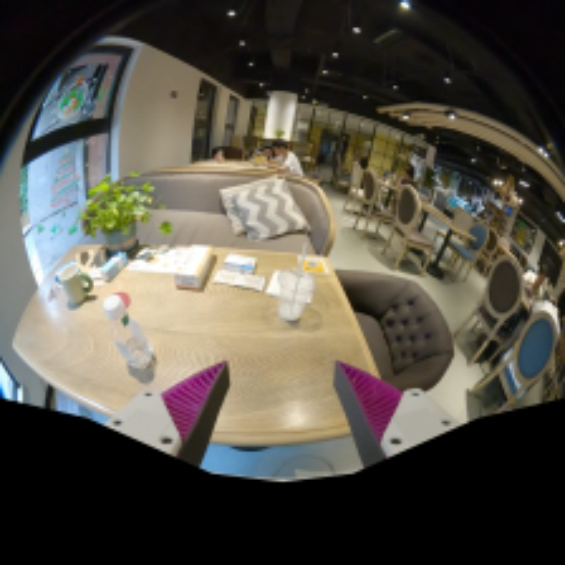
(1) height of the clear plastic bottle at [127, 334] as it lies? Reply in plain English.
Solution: The clear plastic bottle at [127, 334] rises 16.2 cm from the table.
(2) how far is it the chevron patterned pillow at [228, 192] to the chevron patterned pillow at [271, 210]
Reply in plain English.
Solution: From the chevron patterned pillow at [228, 192] to the chevron patterned pillow at [271, 210] it is 36.3 cm.
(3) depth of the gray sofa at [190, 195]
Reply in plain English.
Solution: Seen from the camera, the gray sofa at [190, 195] lies at a depth of 145.5 cm.
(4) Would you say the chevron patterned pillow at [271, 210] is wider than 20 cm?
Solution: yes
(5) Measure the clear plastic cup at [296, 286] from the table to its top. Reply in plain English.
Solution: In this pose, the height of the clear plastic cup at [296, 286] is 11.2 cm.
